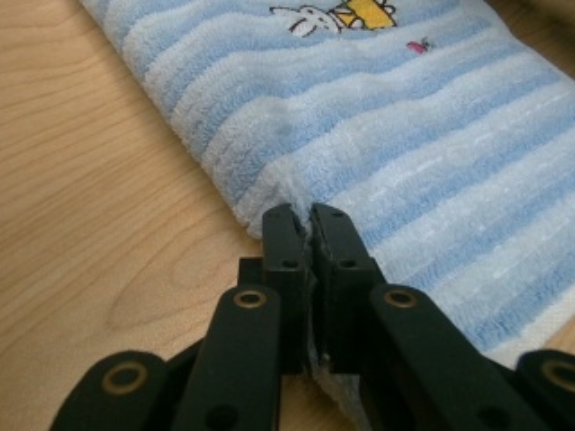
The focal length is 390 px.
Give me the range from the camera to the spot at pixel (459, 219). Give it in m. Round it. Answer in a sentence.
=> The spot at pixel (459, 219) lies at roughly 0.12 m from the camera.
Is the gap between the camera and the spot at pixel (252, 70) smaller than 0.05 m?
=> No
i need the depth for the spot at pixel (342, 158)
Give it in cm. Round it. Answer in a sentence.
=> In this image, the depth of the spot at pixel (342, 158) is roughly 11 cm.
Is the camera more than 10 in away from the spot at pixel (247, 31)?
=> No
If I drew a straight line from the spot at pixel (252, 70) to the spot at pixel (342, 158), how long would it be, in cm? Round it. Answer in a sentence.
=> A string stretched from the spot at pixel (252, 70) to the spot at pixel (342, 158) would measure 4 cm.
